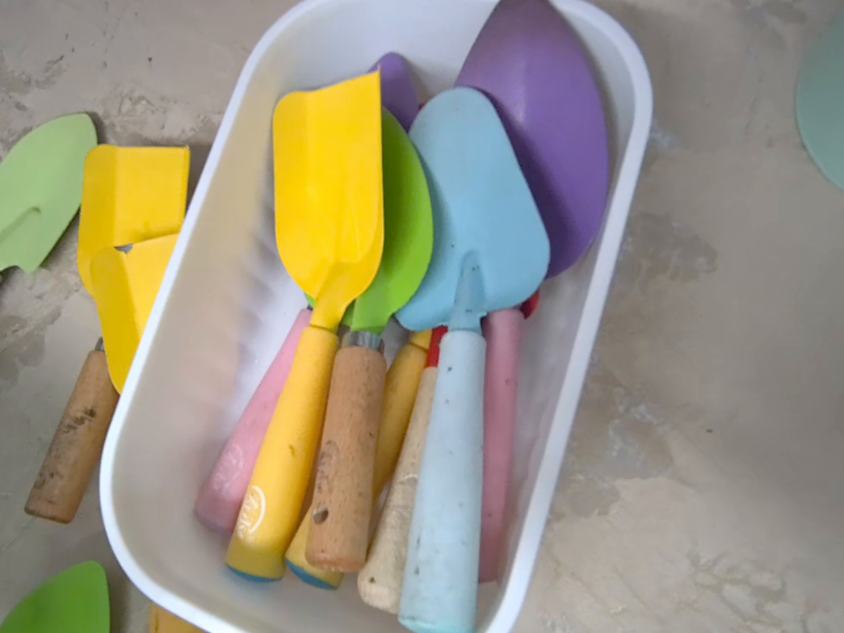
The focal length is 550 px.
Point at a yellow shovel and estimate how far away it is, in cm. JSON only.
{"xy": [327, 127], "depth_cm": 24.0}
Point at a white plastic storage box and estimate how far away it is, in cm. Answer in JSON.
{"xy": [230, 303], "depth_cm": 24.8}
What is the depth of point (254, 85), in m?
0.234
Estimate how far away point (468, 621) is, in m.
0.177
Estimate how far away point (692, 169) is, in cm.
24.7
